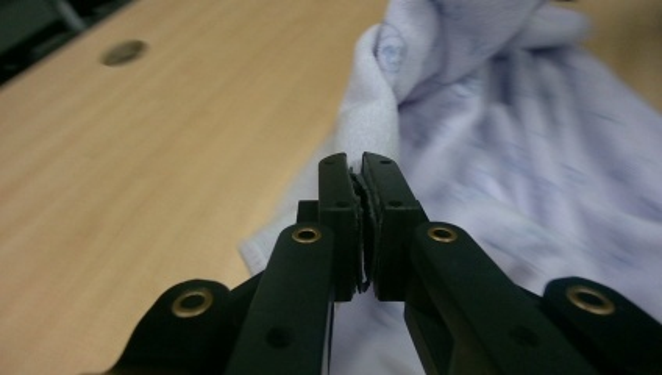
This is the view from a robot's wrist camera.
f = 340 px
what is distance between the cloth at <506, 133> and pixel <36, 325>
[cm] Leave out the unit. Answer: 31.3
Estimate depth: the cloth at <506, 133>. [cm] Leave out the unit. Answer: 22.5
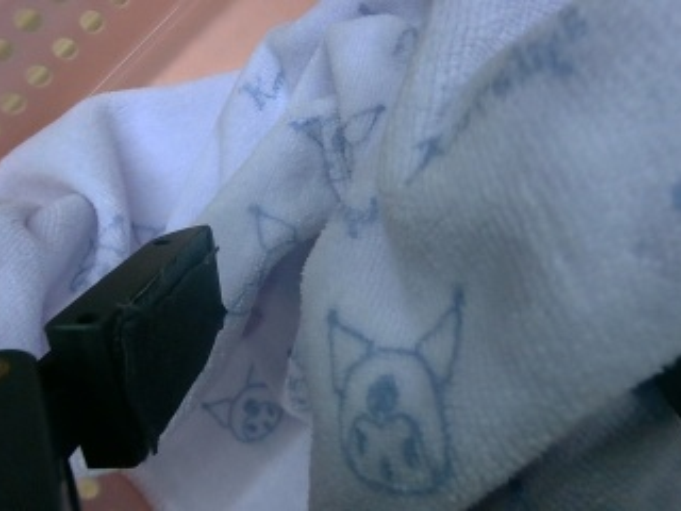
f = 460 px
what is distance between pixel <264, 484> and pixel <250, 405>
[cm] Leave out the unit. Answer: 2.7
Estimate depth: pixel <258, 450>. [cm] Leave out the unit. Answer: 16.4
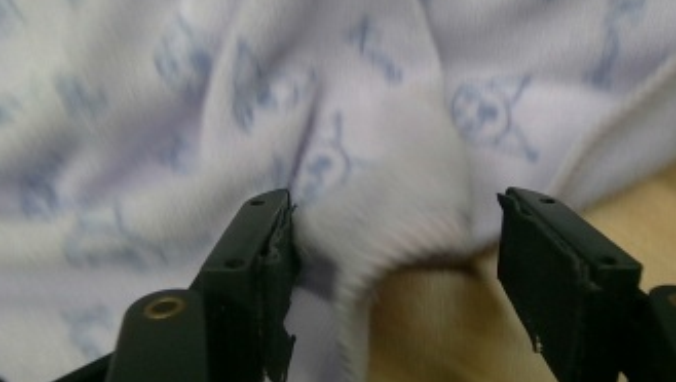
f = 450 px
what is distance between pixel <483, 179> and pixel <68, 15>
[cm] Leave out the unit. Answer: 15.0
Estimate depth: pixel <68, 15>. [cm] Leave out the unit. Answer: 15.8
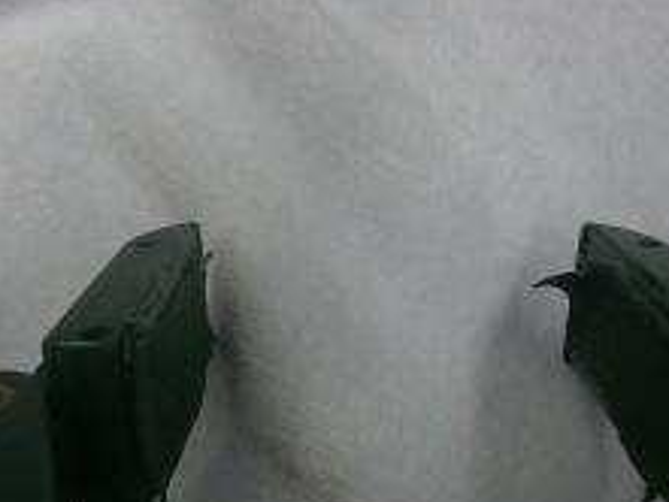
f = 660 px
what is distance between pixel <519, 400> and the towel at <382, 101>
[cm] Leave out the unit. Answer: 7.3
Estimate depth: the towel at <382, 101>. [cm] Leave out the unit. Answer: 15.4
